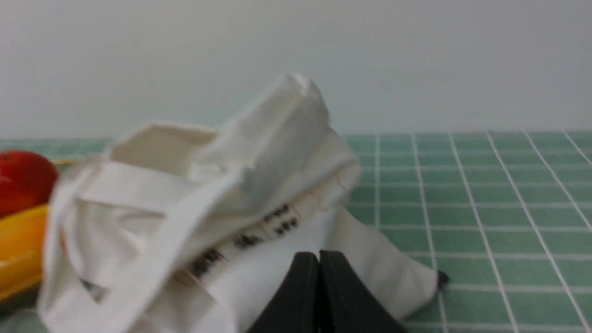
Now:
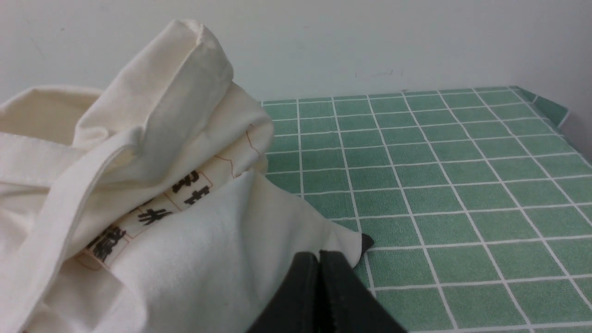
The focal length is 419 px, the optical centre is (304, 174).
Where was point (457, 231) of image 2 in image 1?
[539, 275]
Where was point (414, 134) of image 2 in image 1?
[498, 174]
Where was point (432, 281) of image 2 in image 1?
[507, 321]
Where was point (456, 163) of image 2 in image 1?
[542, 207]
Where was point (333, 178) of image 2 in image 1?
[410, 213]
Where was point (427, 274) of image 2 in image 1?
[502, 314]
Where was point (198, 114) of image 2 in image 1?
[297, 154]
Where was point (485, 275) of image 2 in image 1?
[566, 320]
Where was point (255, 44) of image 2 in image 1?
[343, 84]
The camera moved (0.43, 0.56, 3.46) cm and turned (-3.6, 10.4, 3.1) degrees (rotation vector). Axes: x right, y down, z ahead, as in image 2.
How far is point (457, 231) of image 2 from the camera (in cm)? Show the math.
Match in image 1: (539, 275)
Lens distortion: small
With the camera's turn undone = (539, 275) rotated by (3.6, -10.4, -3.1) degrees = (449, 231)
Disparity in x = 449 - 457 = -8 px, too small to triangulate
Depth by eye ≈ 35.9 cm
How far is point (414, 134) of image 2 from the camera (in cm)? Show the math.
Match in image 1: (498, 174)
Lens distortion: small
With the camera's turn undone = (498, 174) rotated by (3.6, -10.4, -3.1) degrees = (411, 141)
Disparity in y = 141 - 134 = 7 px, too small to triangulate
Depth by eye ≈ 49.6 cm
